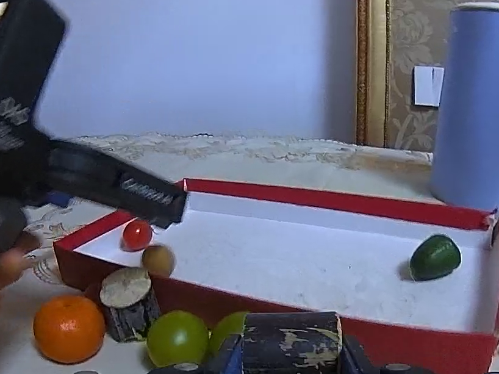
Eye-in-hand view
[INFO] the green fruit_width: 43 mm
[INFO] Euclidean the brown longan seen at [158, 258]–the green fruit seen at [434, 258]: 198 mm
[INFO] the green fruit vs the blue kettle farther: The blue kettle
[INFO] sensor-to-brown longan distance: 318 mm
